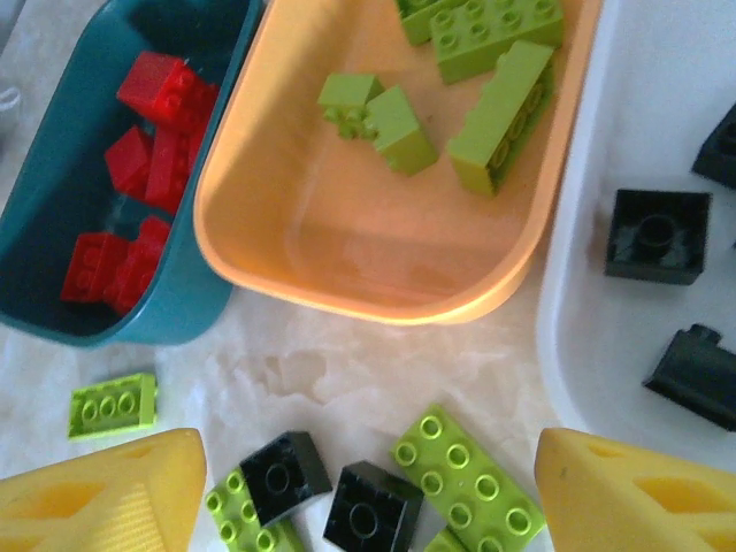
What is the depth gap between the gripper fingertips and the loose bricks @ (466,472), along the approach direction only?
About 64mm

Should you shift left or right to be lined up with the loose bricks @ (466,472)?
Right

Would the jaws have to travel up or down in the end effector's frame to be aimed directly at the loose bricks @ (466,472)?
Down

